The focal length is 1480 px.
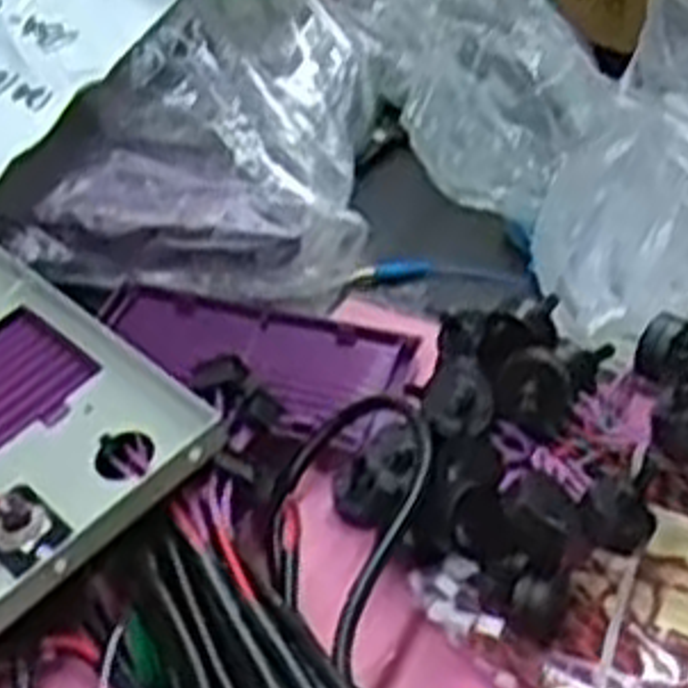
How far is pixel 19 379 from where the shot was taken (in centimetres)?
59.6

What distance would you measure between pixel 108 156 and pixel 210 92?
6.2cm

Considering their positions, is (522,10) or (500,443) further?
(522,10)

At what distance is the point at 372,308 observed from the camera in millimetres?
732

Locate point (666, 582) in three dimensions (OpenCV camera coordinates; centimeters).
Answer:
(12.0, 8.8, 55.9)

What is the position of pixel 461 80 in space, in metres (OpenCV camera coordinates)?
(0.068, -0.153, 0.851)

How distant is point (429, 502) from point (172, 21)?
0.976 ft

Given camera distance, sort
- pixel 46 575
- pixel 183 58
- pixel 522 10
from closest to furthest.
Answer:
pixel 46 575, pixel 183 58, pixel 522 10

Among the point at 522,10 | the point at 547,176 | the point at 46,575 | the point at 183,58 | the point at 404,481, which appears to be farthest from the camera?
the point at 522,10

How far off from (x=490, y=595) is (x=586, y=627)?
36mm

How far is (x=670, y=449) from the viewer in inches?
21.72

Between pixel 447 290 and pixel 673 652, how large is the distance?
0.271 meters

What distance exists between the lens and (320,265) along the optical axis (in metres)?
0.716

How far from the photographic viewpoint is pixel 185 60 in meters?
0.712

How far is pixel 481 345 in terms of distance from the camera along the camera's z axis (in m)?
0.582

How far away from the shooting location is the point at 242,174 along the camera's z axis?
2.261ft

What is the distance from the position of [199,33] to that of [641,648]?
0.372 meters

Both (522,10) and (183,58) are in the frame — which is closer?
(183,58)

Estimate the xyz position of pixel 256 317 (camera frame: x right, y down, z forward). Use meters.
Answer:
(-0.042, -0.013, 0.707)

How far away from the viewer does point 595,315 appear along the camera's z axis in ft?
2.067

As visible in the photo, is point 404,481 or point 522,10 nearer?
point 404,481

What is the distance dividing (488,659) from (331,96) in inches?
12.87

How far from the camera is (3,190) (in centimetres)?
70.5
